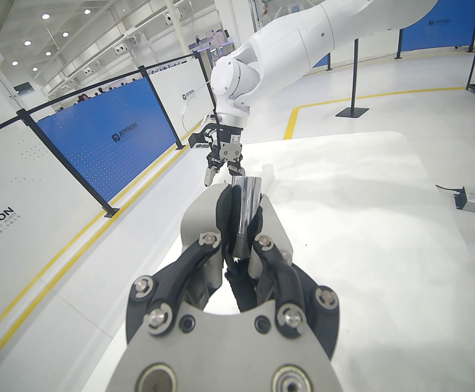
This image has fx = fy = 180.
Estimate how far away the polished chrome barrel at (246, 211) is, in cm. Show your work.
Real size ≈ 5.0 cm
Edges: (246, 176), (246, 258)
Size in pixels = 258 - 176 = 82 px
Distance = focal length * real size / size in pixels = 180 * 5.0 / 82 = 11.0 cm
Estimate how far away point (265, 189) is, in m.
0.531
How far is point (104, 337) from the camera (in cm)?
92.1
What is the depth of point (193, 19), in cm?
446.2
